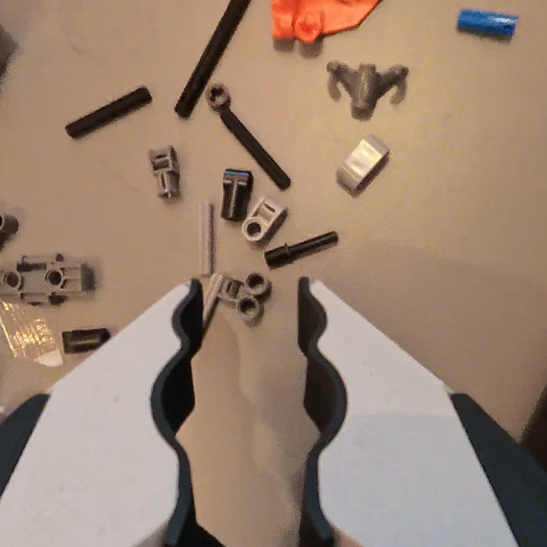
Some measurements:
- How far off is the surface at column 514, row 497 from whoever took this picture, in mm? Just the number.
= 73
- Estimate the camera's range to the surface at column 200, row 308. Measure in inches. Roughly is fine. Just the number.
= 5
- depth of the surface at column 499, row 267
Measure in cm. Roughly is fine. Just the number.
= 16
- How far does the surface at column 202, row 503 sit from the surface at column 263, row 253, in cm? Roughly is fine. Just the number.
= 9
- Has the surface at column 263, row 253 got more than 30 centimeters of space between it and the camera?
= Nope.
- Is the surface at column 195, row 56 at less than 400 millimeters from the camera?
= Yep.
